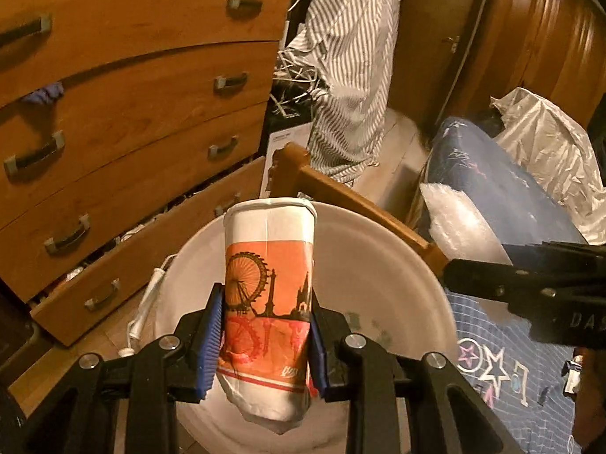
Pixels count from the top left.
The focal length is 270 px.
[INFO] width of the squashed orange-and-white paper cup in scene: 1.2 inches
[INFO] farther object (the round white plastic bucket | the squashed orange-and-white paper cup): the round white plastic bucket
